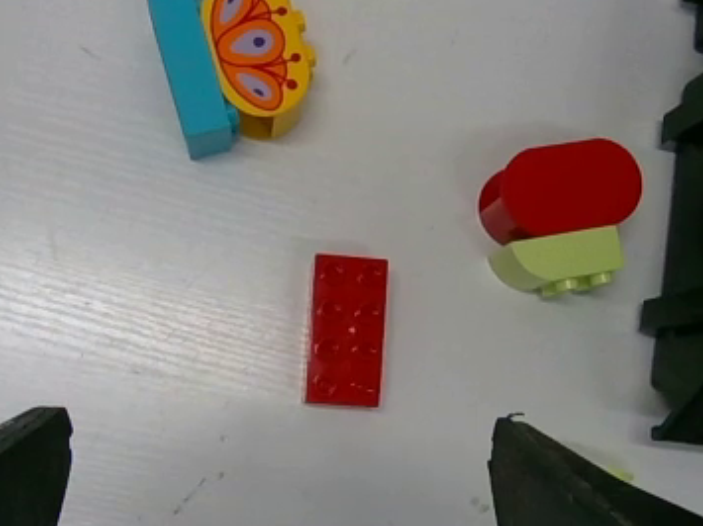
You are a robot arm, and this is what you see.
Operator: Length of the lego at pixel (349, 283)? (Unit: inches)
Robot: 2.4
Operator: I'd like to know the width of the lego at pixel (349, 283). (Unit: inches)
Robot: 1.2
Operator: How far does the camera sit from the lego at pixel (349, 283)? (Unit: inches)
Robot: 12.9
